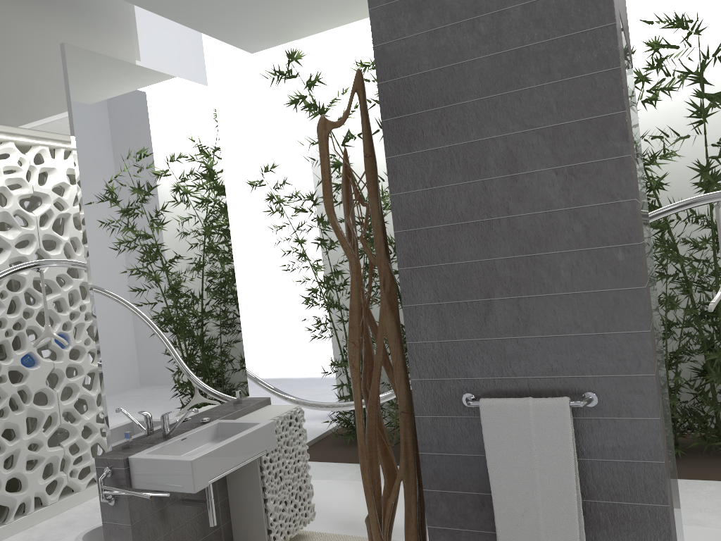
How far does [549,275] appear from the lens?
6.59 feet

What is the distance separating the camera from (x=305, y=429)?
3833mm

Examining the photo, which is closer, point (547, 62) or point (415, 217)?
point (547, 62)

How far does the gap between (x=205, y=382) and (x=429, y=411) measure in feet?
6.05

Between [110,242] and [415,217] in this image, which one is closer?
[415,217]

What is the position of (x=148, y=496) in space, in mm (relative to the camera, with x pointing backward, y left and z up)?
(-2691, 915, -973)

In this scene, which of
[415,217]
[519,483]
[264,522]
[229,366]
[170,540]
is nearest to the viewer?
[519,483]

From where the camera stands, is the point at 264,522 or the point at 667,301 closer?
the point at 264,522

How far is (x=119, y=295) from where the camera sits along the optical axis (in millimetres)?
3150

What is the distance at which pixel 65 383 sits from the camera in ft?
17.6

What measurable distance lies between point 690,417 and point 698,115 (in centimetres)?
238

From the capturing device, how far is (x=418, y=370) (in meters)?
2.23

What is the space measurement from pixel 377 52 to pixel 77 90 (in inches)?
65.3

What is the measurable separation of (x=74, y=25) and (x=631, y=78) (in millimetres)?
4641

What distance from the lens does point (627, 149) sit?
188 cm

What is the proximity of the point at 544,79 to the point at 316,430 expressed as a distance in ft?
18.4

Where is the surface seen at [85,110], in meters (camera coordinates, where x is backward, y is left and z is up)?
(-3.07, 1.35, 0.79)

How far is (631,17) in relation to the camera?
557cm

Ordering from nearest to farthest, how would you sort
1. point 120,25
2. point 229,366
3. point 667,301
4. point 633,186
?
point 633,186 < point 229,366 < point 667,301 < point 120,25

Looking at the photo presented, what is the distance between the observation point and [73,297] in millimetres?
5643

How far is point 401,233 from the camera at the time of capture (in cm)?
223

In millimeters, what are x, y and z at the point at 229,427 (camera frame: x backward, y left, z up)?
(-3422, 720, -863)

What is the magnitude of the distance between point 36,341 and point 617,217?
4259 millimetres
